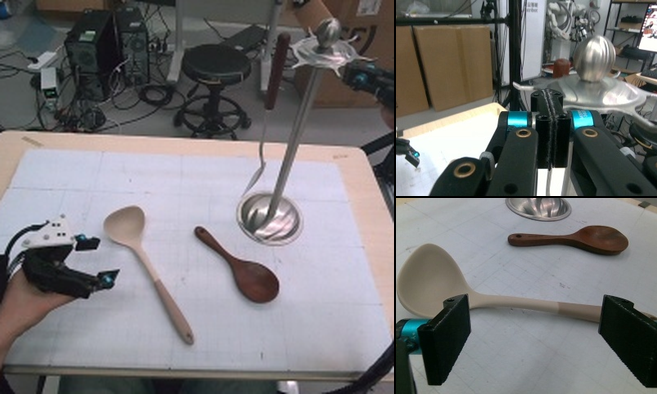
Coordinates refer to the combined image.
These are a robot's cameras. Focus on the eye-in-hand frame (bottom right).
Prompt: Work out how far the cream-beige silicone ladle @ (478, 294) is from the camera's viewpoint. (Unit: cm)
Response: 21.6 cm

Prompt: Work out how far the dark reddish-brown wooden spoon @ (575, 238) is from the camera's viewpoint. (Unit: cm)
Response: 30.4 cm

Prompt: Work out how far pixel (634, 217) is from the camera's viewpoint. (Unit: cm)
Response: 42.2 cm

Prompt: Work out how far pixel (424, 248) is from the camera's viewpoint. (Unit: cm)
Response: 18.1 cm

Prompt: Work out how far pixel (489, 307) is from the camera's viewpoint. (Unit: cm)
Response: 21.1 cm

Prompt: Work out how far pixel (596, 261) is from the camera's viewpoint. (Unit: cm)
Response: 29.8 cm

